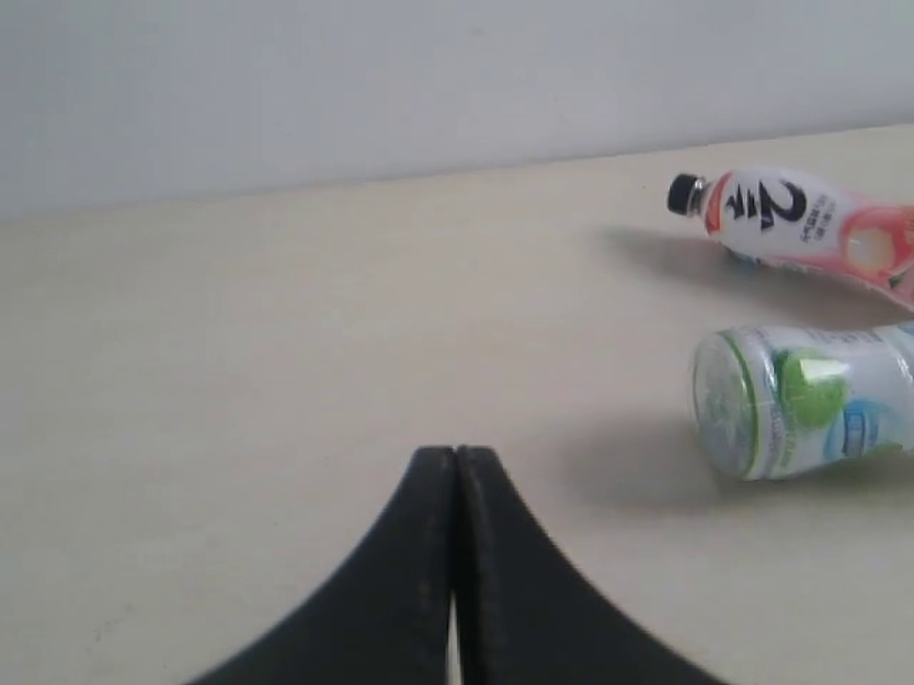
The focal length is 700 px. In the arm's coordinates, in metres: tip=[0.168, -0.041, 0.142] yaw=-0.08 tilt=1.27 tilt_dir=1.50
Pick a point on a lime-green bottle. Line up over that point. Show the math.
Lime-green bottle: pixel (807, 398)
Where the gripper would land: below the image
Gap right in the image: about 0.148 m
Gap up in the image: about 0.146 m
Image right, in the arm's axes = (cos(yaw), sin(yaw)) = (cos(-0.08), sin(-0.08)) = (0.997, -0.080)
Image up, in the arm's axes = (-sin(yaw), cos(yaw)) = (0.080, 0.997)
Move = gap right * image right + gap up * image up = 0.148 * (0.997, -0.080) + 0.146 * (0.080, 0.997) = (0.159, 0.134) m
Target = tip + move = (0.168, -0.041) + (0.159, 0.134) = (0.327, 0.093) m
Distance to move = sqrt(0.159^2 + 0.134^2) = 0.208 m
Lined up already (within 0.02 m)? 0.208 >= 0.02, so no
